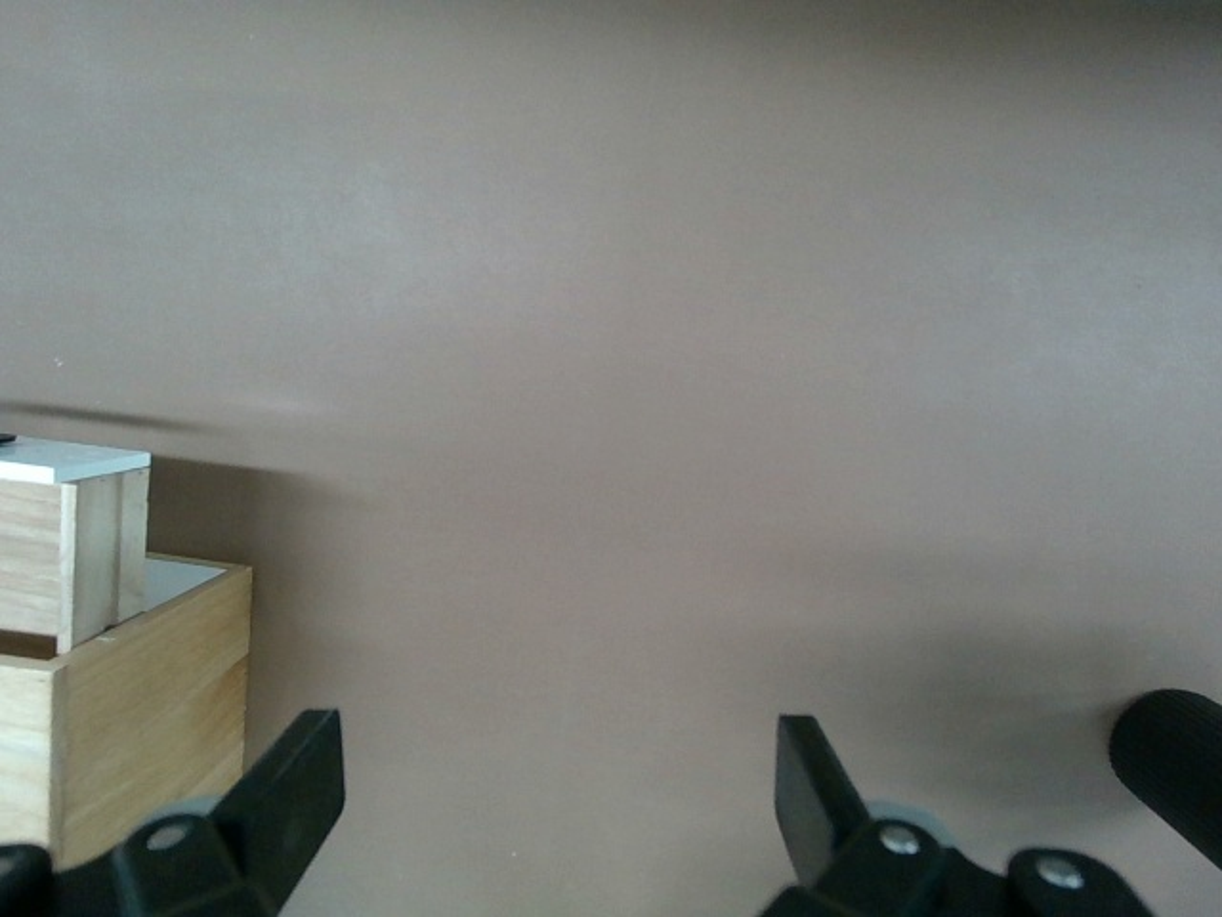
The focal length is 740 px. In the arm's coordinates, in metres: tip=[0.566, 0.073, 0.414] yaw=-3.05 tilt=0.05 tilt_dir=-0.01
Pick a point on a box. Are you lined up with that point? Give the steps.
Box: at (73, 501)
Spot straight below the gripper: (623, 479)
Gap right in the picture ≈ -0.305 m
Gap up in the picture ≈ 0.014 m, ignoring height (the point only appears below the landing spot because of the viewpoint)
Picture right, in the arm's axes = (cos(yaw), sin(yaw)) = (cos(-3.05), sin(-3.05)) = (-0.996, -0.091)
Picture up, in the arm's axes = (-sin(yaw), cos(yaw)) = (0.091, -0.996)
Move = gap right × picture right + gap up × picture up = -0.305 × (-0.996, -0.091) + 0.014 × (0.091, -0.996) = (0.305, 0.014) m
Goal = tip + move = (0.566, 0.073) + (0.305, 0.014) = (0.871, 0.087) m
Length of the move = √(0.305² + 0.014²) = 0.305 m
Lined up (within 0.02 m)? 0.305 ≥ 0.02, so no
